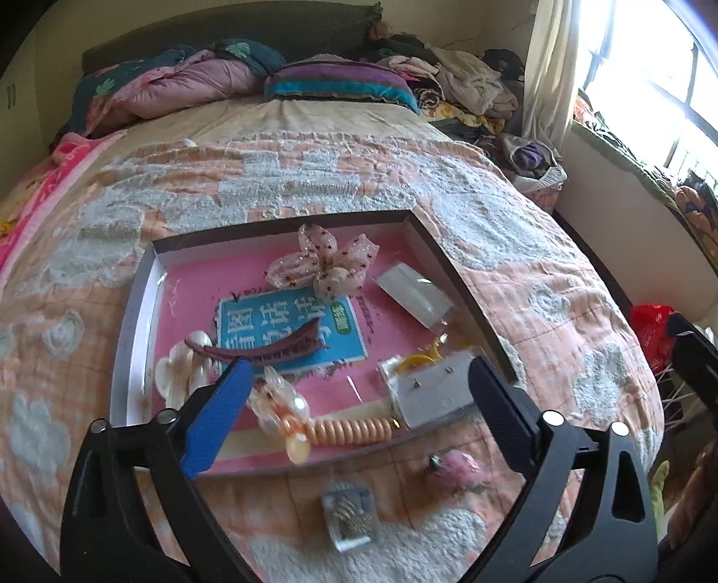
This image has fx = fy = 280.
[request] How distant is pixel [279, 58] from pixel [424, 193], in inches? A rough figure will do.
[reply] 42 in
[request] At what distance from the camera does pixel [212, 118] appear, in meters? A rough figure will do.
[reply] 0.69 m
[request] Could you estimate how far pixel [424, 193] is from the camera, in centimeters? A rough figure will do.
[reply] 43 cm
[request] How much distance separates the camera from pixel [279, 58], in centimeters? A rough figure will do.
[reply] 87 cm
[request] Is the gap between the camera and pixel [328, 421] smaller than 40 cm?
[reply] Yes
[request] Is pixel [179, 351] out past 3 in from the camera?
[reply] Yes
